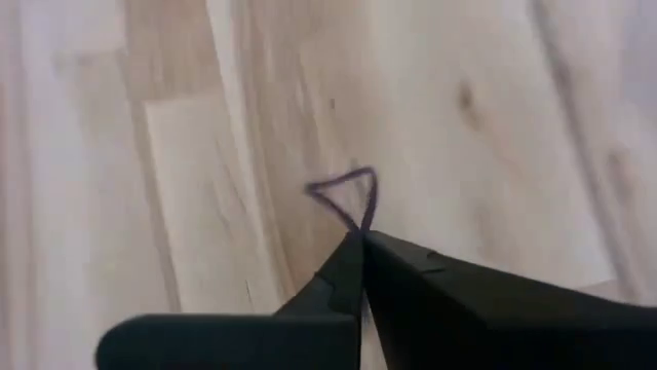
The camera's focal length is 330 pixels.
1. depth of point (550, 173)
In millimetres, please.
180mm
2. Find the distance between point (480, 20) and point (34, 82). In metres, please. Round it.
0.25m
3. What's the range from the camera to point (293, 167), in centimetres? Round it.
18cm
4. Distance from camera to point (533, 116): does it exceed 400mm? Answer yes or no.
no
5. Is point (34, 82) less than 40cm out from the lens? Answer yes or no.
yes
